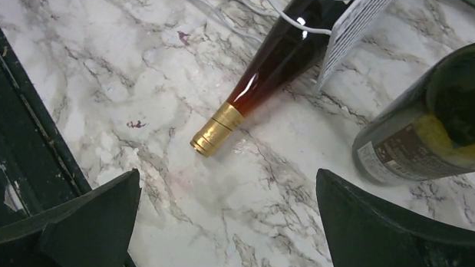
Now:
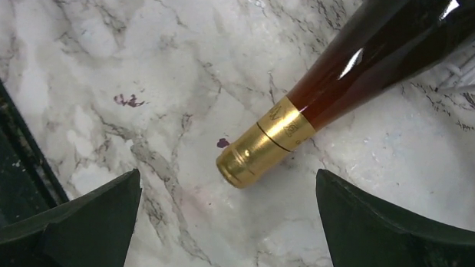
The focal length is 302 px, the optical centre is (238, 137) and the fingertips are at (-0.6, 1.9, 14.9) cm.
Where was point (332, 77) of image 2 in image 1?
[246, 85]
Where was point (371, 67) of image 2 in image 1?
[264, 77]
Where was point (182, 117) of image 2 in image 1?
[169, 129]
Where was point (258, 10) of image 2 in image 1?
[210, 67]
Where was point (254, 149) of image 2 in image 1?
[211, 131]
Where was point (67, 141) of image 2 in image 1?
[95, 154]
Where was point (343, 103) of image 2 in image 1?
[256, 98]
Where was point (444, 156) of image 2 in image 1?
[325, 131]
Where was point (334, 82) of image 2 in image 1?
[248, 87]
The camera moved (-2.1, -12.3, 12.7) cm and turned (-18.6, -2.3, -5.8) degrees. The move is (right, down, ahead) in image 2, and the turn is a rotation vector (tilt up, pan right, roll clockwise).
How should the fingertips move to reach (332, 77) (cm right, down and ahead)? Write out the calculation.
In image 1: (246, 85)
Lens distortion: small
Corrected for the turn = (246, 85) rotated by (18.6, 2.3, 5.8) degrees = (271, -24)
Shift in y = -24 - 77 = -101 px
Pixels from centre = -24 - 137 = -161 px
Depth = (focal length * move down - pixels from centre * move ahead) / shift = (302 * (-12.3) - (-161) * 12.7) / (-101) = (-3714.6 - (-2044.7)) / (-101) = -1669.9 / (-101) = 16.5 cm
Right of the camera = (x - centre x) * depth / focal length = (332 - 238) * 16.5 / 302 = 5.1 cm
Down from the camera = (y - centre y) * depth / focal length = (77 - 137) * 16.5 / 302 = -3.3 cm
From the fingertips = (right, down, depth) - fingertips = (5.1, -3.3, 16.5) - (-0.6, 1.9, 14.9) = (5.7, -5.2, 1.6) cm
If I closed now, would that point be between the fingertips? no
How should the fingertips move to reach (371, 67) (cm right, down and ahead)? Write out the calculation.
In image 1: (264, 77)
Lens distortion: small
Corrected for the turn = (264, 77) rotated by (18.6, 2.3, 5.8) degrees = (293, -32)
Shift in y = -32 - 67 = -99 px
Pixels from centre = -32 - 137 = -169 px
Depth = (focal length * move down - pixels from centre * move ahead) / shift = (302 * (-12.3) - (-169) * 12.7) / (-99) = (-3714.6 - (-2146.3)) / (-99) = -1568.3 / (-99) = 15.8 cm
Right of the camera = (x - centre x) * depth / focal length = (371 - 238) * 15.8 / 302 = 7.0 cm
Down from the camera = (y - centre y) * depth / focal length = (67 - 137) * 15.8 / 302 = -3.7 cm
From the fingertips = (right, down, depth) - fingertips = (7.0, -3.7, 15.8) - (-0.6, 1.9, 14.9) = (7.6, -5.6, 0.9) cm
If I closed now, would that point be between the fingertips? no
